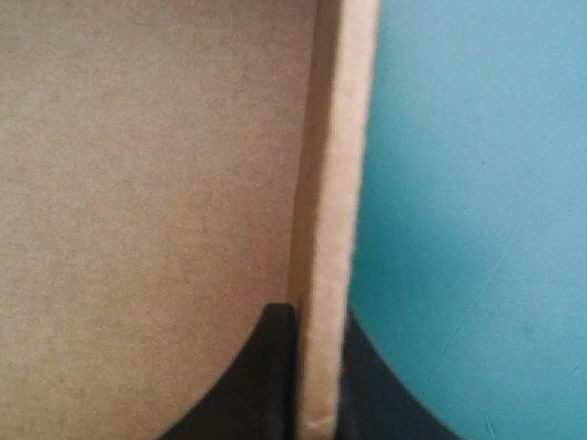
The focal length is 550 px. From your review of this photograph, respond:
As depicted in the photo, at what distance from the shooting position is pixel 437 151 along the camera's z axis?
7.66 inches

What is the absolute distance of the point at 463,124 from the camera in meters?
0.19

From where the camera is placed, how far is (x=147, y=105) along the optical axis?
17.9cm

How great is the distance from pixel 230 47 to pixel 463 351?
13.4cm

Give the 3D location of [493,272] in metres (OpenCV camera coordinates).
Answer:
(0.071, 0.019, 0.196)

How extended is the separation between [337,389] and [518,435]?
0.480 ft

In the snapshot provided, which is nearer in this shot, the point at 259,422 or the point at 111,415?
the point at 259,422

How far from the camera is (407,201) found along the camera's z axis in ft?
0.65

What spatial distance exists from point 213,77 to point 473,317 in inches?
4.87

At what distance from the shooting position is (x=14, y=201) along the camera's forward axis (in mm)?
185

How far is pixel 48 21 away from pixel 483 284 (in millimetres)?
173

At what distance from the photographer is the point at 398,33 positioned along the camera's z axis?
0.19 metres

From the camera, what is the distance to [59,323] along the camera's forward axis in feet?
0.61

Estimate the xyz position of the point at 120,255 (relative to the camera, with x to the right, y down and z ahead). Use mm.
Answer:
(-57, 12, 183)

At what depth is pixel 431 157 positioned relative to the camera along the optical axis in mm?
195

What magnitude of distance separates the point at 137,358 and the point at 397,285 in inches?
3.69

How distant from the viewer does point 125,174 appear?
0.595ft

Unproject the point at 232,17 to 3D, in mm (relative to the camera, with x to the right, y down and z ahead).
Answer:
(-20, -65, 175)

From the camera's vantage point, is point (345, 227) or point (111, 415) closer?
point (345, 227)

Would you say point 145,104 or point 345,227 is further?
point 145,104
